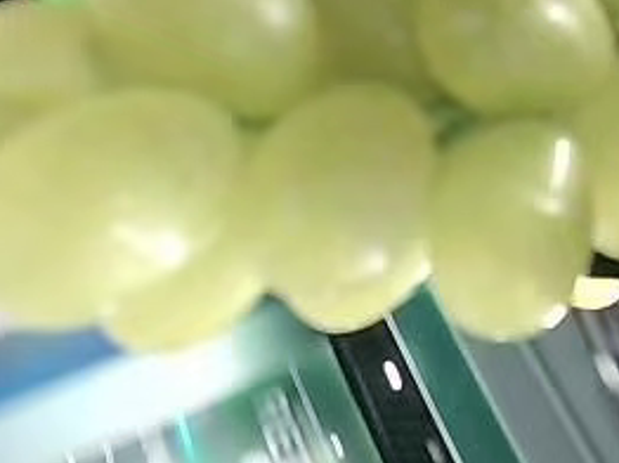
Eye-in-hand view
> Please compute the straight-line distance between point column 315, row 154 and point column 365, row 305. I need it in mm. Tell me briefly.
Estimated: 18 millimetres.
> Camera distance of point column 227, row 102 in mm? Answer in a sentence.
I'd estimate 71 millimetres.
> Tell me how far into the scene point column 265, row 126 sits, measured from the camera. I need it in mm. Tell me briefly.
Estimated at 72 millimetres.
